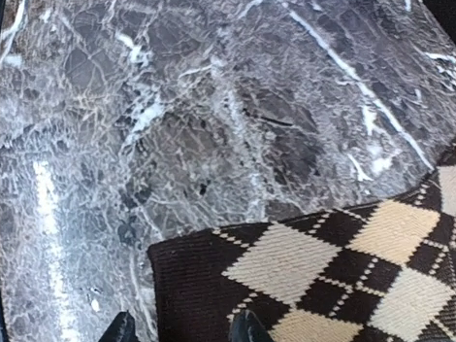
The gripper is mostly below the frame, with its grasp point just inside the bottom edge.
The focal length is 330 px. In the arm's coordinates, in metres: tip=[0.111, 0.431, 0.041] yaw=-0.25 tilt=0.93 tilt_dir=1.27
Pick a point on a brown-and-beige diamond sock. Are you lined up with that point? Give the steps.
Brown-and-beige diamond sock: pixel (351, 285)
Spot straight below the gripper: (180, 326)
Error right in the image ≈ 0.072 m
Error up in the image ≈ 0.012 m
Image right, in the arm's axes = (cos(yaw), sin(yaw)) = (cos(-0.25), sin(-0.25)) = (0.969, -0.247)
Image up, in the arm's axes = (-sin(yaw), cos(yaw)) = (0.247, 0.969)
Move = error right × image right + error up × image up = 0.072 × (0.969, -0.247) + 0.012 × (0.247, 0.969) = (0.073, -0.006) m
Goal = tip + move = (0.111, 0.431) + (0.073, -0.006) = (0.184, 0.425) m
Distance to move = √(0.073² + (-0.006)²) = 0.073 m
Lined up (within 0.02 m)? 0.073 ≥ 0.02, so no
